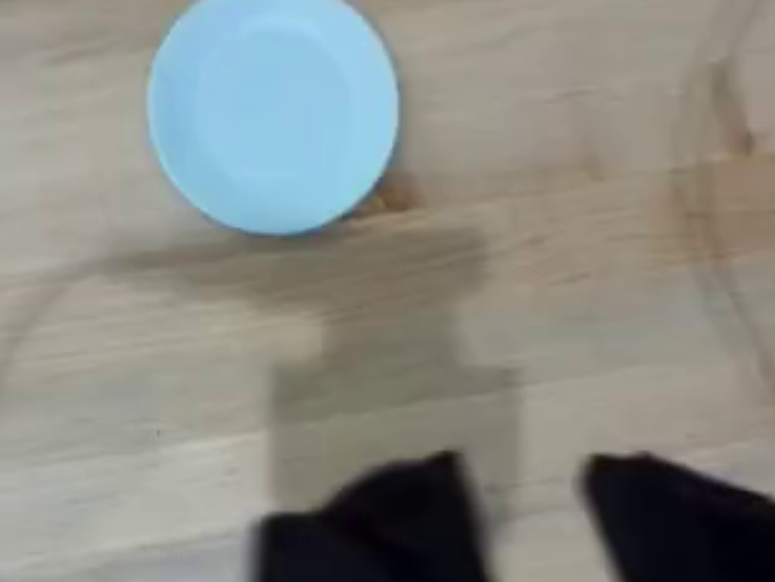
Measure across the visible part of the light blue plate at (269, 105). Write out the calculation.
Real span: about 11.6 cm
Edge pixels: (148, 107), (401, 107)
Span in the image = 401 - 148 = 253 px
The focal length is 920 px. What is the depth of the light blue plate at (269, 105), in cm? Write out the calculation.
Depth = focal length * real span / span in the image = 920 * 11.6 / 253 = 42.2 cm
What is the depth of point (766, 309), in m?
0.450
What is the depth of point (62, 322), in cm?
43.3
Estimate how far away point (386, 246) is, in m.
0.438
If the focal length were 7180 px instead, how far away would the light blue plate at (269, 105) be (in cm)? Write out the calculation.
Depth = focal length * real span / span in the image = 7180 * 11.6 / 253 = 329.2 cm
